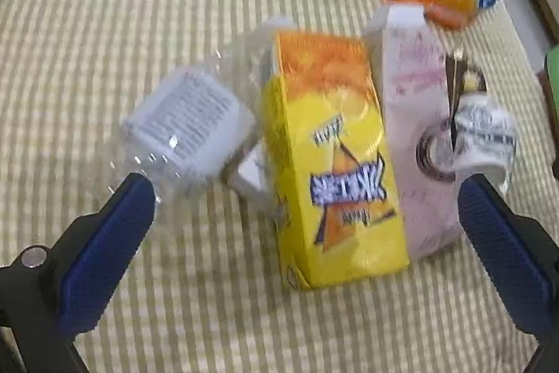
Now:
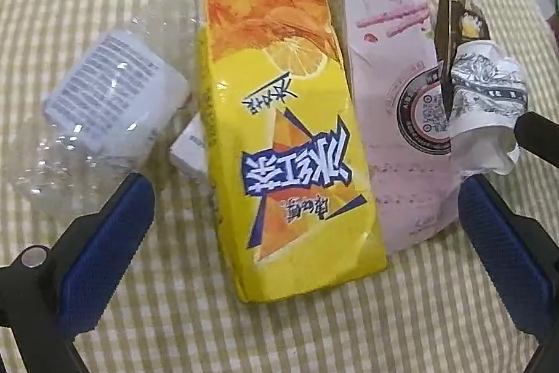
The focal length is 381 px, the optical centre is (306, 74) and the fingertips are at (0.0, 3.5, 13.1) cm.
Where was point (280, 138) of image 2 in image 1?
[337, 164]
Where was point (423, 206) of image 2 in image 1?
[432, 224]
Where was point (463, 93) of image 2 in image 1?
[464, 136]
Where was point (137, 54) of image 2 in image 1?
[214, 90]
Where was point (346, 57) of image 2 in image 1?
[382, 105]
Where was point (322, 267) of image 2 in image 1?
[365, 262]
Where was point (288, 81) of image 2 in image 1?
[341, 121]
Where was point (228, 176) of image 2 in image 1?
[299, 190]
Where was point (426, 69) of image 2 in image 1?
[441, 118]
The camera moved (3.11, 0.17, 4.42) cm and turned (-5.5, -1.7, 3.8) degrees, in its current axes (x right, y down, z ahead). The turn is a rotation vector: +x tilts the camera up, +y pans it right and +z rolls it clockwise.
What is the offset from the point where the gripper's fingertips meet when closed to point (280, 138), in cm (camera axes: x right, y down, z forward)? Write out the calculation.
In image 1: (337, 164)
Lens distortion: small
Corrected for the turn = (337, 164) rotated by (5.5, 1.7, -3.8) degrees = (352, 124)
Parallax in x = 352 − 280 = 72 px
Pixels from centre = 352 − 306 = 46 px
Depth = (focal length × move right − pixels from centre × move ahead) ÷ parallax = (381 × 3.11 − 46 × 4.42) ÷ 72 = (1184.91 − 203.32) ÷ 72 = 981.59 ÷ 72 = 13.6 cm
Right of the camera = (x − centre x) × depth ÷ focal length = (280 − 306) × 13.6 ÷ 381 = -0.9 cm
Down from the camera = (y − centre y) × depth ÷ focal length = (138 − 74) × 13.6 ÷ 381 = 2.3 cm
From the fingertips = (right, down, depth) − fingertips = (-0.9, 2.3, 13.6) − (0.0, 3.5, 13.1) = (-0.9, -1.2, 0.5) cm
Would closing now pinch that exact spot? maybe
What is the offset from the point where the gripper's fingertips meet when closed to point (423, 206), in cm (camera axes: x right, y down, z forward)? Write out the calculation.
In image 1: (432, 224)
Lens distortion: too large to triangulate
Depth by eye ≈ 17.9 cm
Right of the camera ≈ 6.0 cm
Down from the camera ≈ 6.7 cm
From the fingertips = (right, down, depth) − fingertips = (6.0, 6.7, 17.9) − (0.0, 3.5, 13.1) = (6.0, 3.2, 4.8) cm
Would closing now pinch that exact spot? no
